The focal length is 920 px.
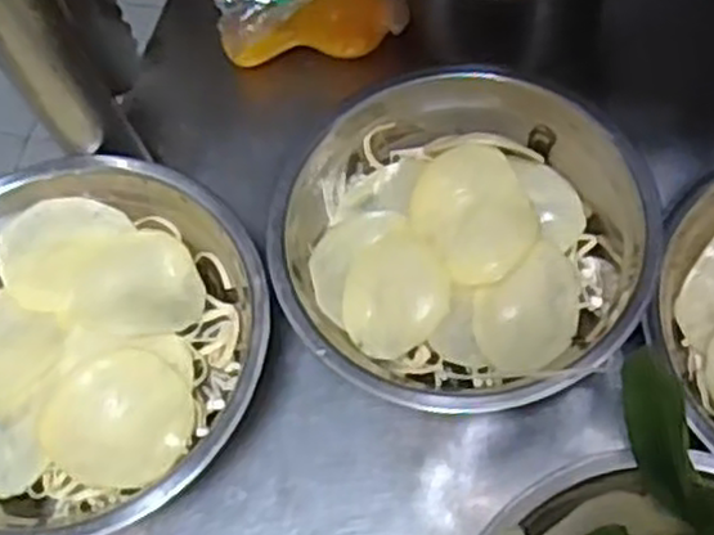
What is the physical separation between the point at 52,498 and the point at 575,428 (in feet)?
0.849

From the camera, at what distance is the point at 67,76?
0.458 m

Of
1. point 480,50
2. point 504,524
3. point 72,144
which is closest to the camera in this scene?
point 504,524

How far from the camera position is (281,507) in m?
0.468

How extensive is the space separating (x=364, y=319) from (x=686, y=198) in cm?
17.4

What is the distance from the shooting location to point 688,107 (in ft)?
1.806

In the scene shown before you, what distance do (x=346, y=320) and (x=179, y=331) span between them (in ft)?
0.269

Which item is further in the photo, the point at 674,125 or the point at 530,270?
the point at 674,125

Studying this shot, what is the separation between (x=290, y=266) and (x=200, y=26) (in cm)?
22.5

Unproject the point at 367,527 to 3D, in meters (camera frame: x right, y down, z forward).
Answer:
(0.006, 0.128, 0.460)

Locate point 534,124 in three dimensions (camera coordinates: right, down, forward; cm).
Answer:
(10.0, -8.0, 50.7)

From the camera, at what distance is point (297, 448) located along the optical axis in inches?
18.83

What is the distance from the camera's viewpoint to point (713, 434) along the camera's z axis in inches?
15.98

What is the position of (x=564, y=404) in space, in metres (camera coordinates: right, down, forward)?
(0.108, 0.071, 0.473)

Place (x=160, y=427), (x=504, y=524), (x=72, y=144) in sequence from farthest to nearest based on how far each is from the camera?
(x=72, y=144) > (x=160, y=427) > (x=504, y=524)

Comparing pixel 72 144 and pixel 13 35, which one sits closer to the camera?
pixel 13 35

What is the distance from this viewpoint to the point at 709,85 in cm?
55.7

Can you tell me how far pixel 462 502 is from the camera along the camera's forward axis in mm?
457

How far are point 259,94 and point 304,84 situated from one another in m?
0.029

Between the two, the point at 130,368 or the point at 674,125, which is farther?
the point at 674,125

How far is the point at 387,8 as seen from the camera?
53.8cm

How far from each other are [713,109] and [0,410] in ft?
1.421

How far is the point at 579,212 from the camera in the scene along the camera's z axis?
0.489 meters
